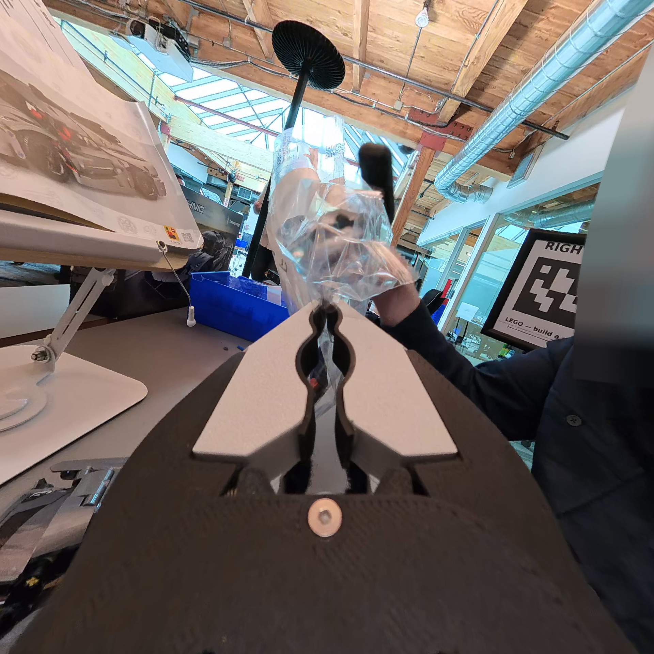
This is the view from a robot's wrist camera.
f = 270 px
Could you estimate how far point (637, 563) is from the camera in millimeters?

233

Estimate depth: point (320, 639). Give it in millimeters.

37

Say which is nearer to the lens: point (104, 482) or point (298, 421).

point (298, 421)

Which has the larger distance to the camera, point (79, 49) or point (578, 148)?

point (79, 49)

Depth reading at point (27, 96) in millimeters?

209

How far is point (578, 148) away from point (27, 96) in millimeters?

3977

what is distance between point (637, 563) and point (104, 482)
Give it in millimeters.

419

